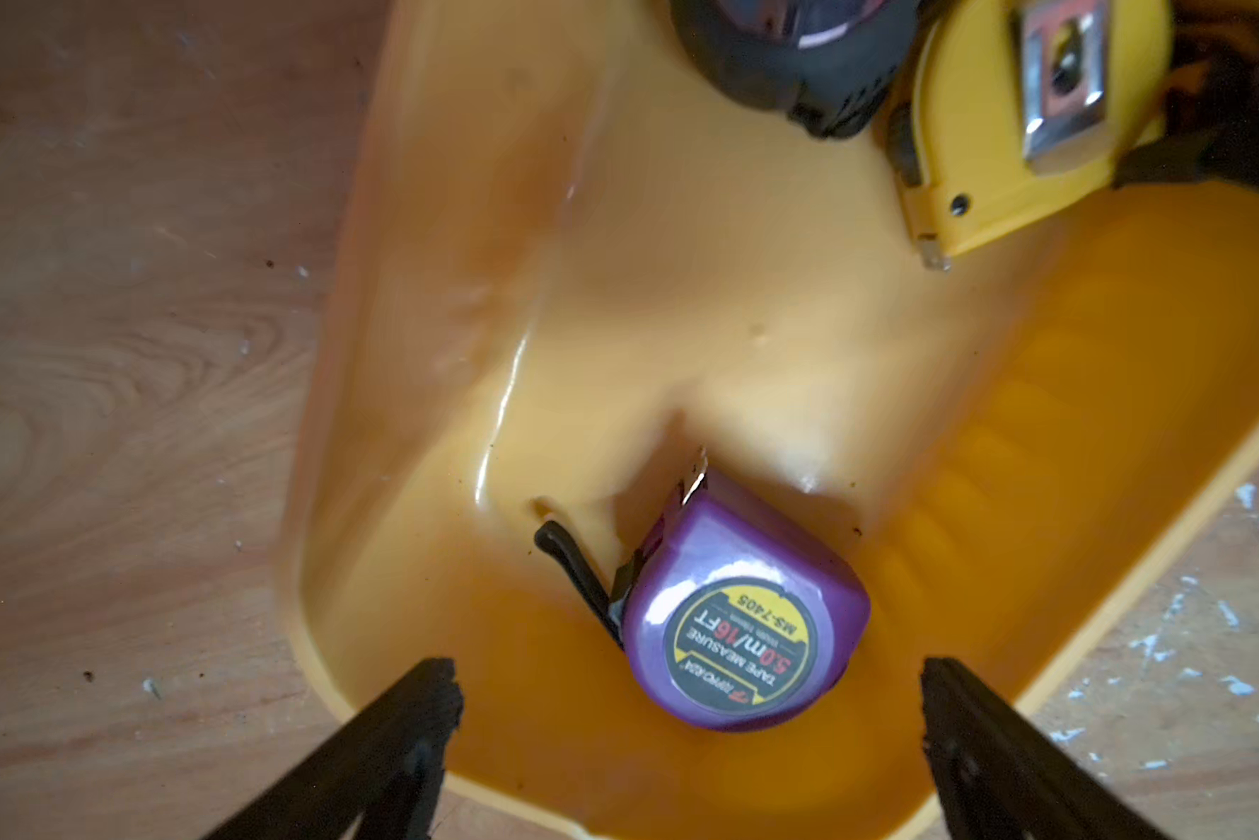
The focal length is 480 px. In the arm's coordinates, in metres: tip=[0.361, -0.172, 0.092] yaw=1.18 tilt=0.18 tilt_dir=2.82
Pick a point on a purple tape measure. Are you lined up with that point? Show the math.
Purple tape measure: pixel (736, 632)
Going straight down, the gripper lands at: (679, 556)
Error right in the image ≈ 0.017 m
Error up in the image ≈ -0.023 m
Image right, in the arm's axes = (cos(yaw), sin(yaw)) = (cos(1.18), sin(1.18)) = (0.381, 0.925)
Image up, in the arm's axes = (-sin(yaw), cos(yaw)) = (-0.925, 0.381)
Move = error right × image right + error up × image up = 0.017 × (0.381, 0.925) + (-0.023) × (-0.925, 0.381) = (0.028, 0.007) m
New position = tip + move = (0.361, -0.172) + (0.028, 0.007) = (0.389, -0.165) m
Length of the move = √(0.028² + 0.007²) = 0.029 m
Lined up (within 0.02 m)? 0.029 ≥ 0.02, so no
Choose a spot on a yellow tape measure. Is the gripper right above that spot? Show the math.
Yellow tape measure: pixel (1024, 124)
Going straight down, the gripper lands at: (679, 556)
Error right in the image ≈ 0.081 m
Error up in the image ≈ 0.105 m
Image right, in the arm's axes = (cos(yaw), sin(yaw)) = (cos(1.18), sin(1.18)) = (0.381, 0.925)
Image up, in the arm's axes = (-sin(yaw), cos(yaw)) = (-0.925, 0.381)
Move = error right × image right + error up × image up = 0.081 × (0.381, 0.925) + 0.105 × (-0.925, 0.381) = (-0.066, 0.115) m
New position = tip + move = (0.361, -0.172) + (-0.066, 0.115) = (0.295, -0.057) m
Length of the move = √((-0.066)² + 0.115²) = 0.133 m
Lined up (within 0.02 m)? 0.133 ≥ 0.02, so no
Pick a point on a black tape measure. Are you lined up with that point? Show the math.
Black tape measure: pixel (796, 44)
Going straight down, the gripper lands at: (679, 556)
Error right in the image ≈ 0.024 m
Error up in the image ≈ 0.116 m
Image right, in the arm's axes = (cos(yaw), sin(yaw)) = (cos(1.18), sin(1.18)) = (0.381, 0.925)
Image up, in the arm's axes = (-sin(yaw), cos(yaw)) = (-0.925, 0.381)
Move = error right × image right + error up × image up = 0.024 × (0.381, 0.925) + 0.116 × (-0.925, 0.381) = (-0.098, 0.066) m
New position = tip + move = (0.361, -0.172) + (-0.098, 0.066) = (0.263, -0.106) m
Length of the move = √((-0.098)² + 0.066²) = 0.118 m
Lined up (within 0.02 m)? 0.118 ≥ 0.02, so no
